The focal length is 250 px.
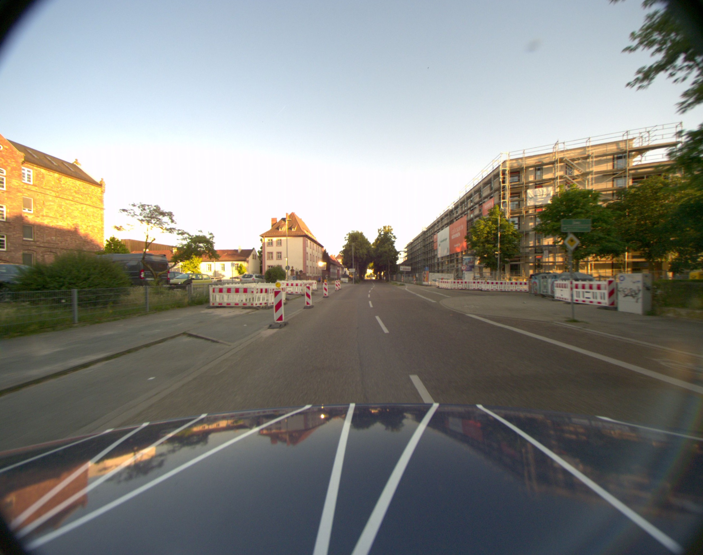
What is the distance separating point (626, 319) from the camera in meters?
8.49

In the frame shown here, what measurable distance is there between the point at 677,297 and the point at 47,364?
55.1ft

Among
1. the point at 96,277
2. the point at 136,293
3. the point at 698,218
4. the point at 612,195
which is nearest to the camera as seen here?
the point at 96,277

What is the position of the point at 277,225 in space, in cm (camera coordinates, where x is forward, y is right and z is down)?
(6333, -1933, -1405)

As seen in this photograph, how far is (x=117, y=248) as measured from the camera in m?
37.8

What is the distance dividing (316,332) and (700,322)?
11.5 metres

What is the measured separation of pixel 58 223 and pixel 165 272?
125ft

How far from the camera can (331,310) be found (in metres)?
12.9

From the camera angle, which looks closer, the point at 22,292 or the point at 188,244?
the point at 22,292

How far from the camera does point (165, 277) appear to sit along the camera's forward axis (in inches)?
648

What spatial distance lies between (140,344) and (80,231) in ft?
169

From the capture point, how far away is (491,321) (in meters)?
8.53

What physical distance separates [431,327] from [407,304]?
6.12 m

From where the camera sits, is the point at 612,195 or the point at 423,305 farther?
the point at 612,195

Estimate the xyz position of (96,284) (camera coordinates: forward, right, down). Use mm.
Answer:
(9009, -9336, 137)

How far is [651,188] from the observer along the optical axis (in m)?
23.1

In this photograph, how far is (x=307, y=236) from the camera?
201 feet

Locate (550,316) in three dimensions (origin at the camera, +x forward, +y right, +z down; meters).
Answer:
(9.24, 7.39, 1.35)

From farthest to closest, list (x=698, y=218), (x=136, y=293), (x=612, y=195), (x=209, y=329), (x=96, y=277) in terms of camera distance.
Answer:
(x=612, y=195) > (x=698, y=218) > (x=136, y=293) > (x=96, y=277) > (x=209, y=329)

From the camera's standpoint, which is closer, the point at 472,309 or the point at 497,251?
the point at 472,309

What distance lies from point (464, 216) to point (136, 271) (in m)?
44.9

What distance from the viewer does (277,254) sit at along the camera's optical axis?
200 ft

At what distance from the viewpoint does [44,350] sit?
5.68 meters
